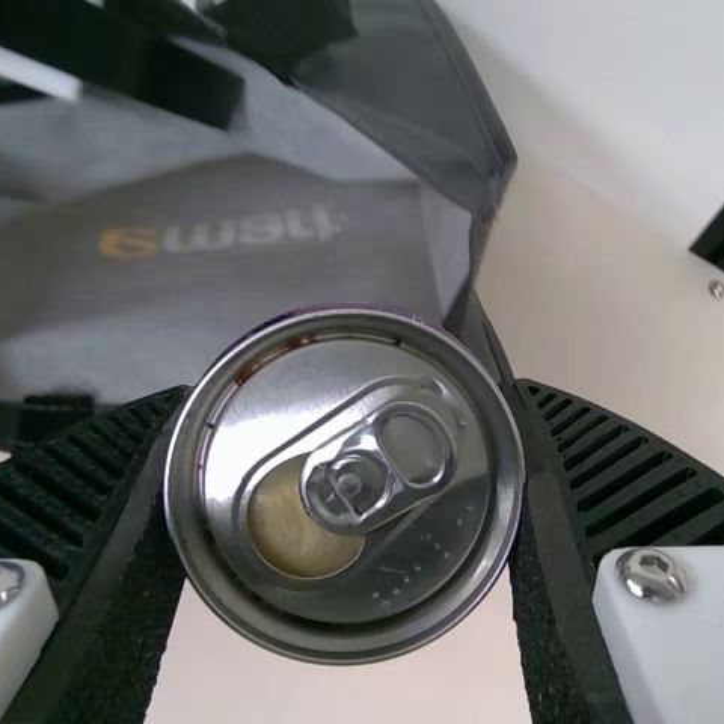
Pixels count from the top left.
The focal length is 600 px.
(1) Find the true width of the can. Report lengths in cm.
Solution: 5.5
